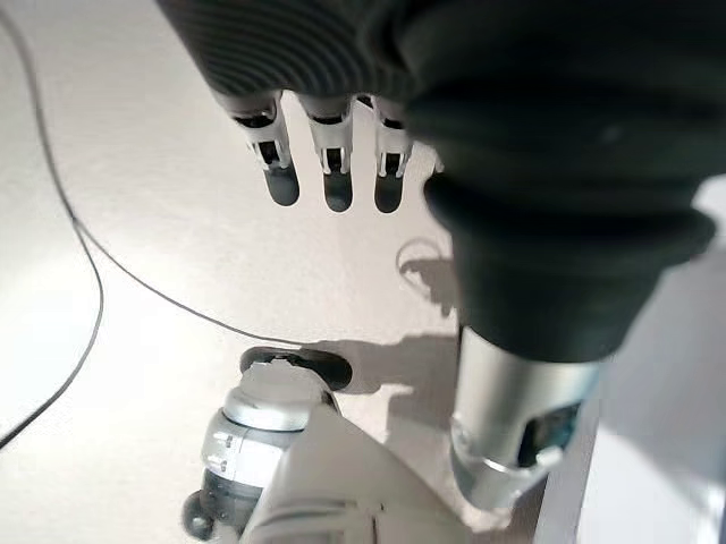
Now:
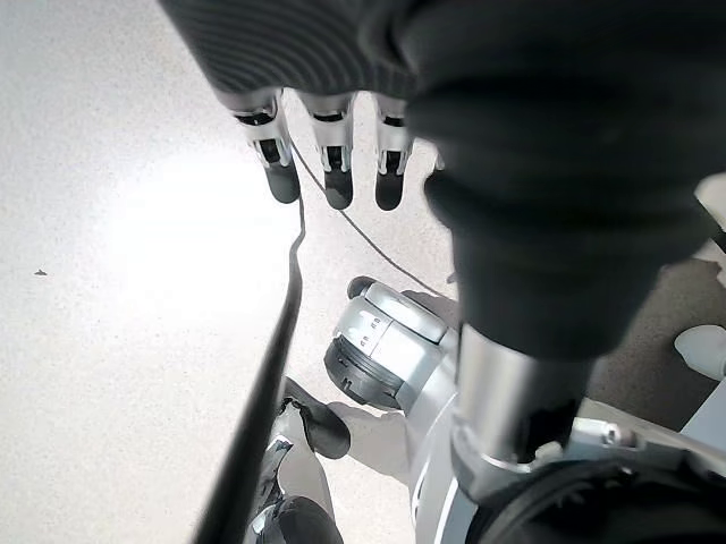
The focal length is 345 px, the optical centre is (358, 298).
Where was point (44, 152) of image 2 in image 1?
out of view
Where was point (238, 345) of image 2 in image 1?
[130, 483]
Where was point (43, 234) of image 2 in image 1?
out of view
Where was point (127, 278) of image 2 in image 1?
out of view
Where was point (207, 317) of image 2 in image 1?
[79, 468]
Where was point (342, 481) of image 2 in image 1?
out of view
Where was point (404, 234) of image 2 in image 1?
[277, 294]
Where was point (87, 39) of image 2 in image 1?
out of view
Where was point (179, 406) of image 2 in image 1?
out of view
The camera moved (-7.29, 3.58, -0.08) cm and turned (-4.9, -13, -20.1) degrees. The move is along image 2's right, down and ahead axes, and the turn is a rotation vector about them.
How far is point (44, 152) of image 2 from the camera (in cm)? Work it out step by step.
In image 1: out of view, so can't triangulate
Depth ≈ 64.7 cm
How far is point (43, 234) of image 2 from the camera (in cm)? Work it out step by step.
In image 1: out of view, so can't triangulate
Depth ≈ 64.7 cm
